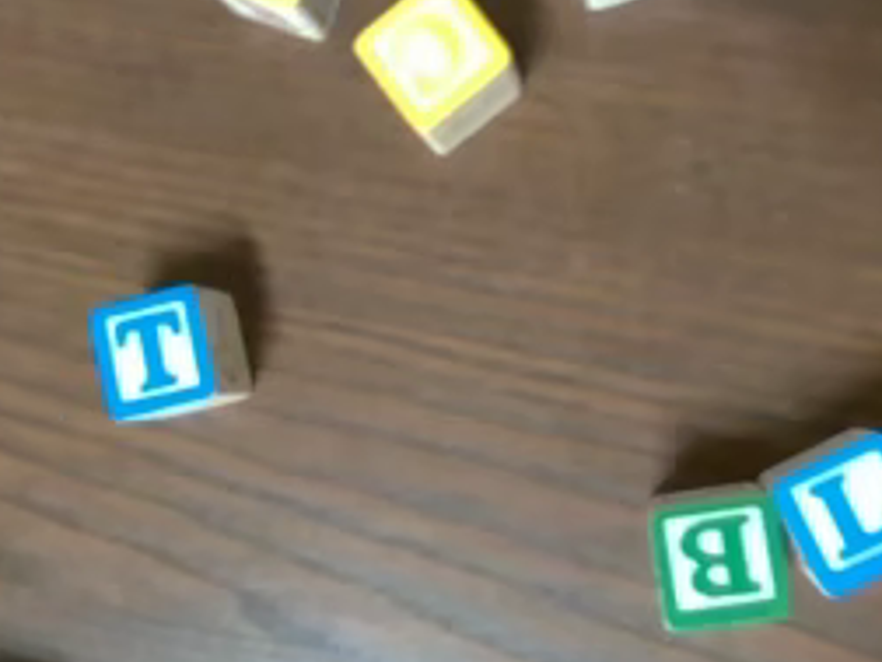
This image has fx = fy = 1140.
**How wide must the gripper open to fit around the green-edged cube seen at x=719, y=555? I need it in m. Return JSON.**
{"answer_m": 0.030}

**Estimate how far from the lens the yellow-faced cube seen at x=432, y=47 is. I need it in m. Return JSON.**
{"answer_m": 0.279}

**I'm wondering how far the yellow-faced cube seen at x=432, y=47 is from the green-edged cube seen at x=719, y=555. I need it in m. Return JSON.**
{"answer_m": 0.142}

